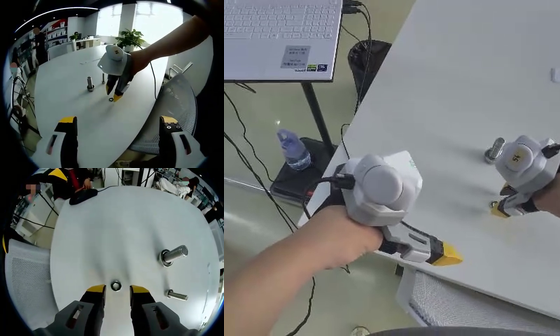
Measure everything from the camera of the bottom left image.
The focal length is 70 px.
[INFO] the washer at [116, 286] measured width: 0.8 inches
[INFO] depth order the large bolt at [173, 255] vs the washer at [116, 286] - farther: the washer
